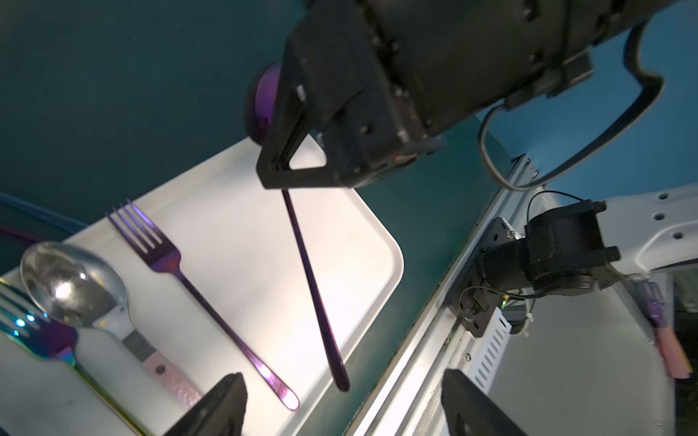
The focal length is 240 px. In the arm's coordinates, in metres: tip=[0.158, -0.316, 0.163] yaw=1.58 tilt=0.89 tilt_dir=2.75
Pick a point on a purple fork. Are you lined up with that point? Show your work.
Purple fork: at (208, 305)
Going straight down, the gripper lands at: (275, 337)
Gap right in the image ≈ -0.058 m
Gap up in the image ≈ 0.026 m
Image right, in the arm's axes = (cos(yaw), sin(yaw)) = (cos(1.58), sin(1.58)) = (-0.009, 1.000)
Image up, in the arm's axes = (-sin(yaw), cos(yaw)) = (-1.000, -0.009)
Move = gap right × image right + gap up × image up = -0.058 × (-0.009, 1.000) + 0.026 × (-1.000, -0.009) = (-0.025, -0.058) m
Target = tip + move = (0.158, -0.316) + (-0.025, -0.058) = (0.133, -0.374) m
Distance to move = √((-0.025)² + (-0.058)²) = 0.063 m
Lined up (within 0.02 m)? 0.063 ≥ 0.02, so no
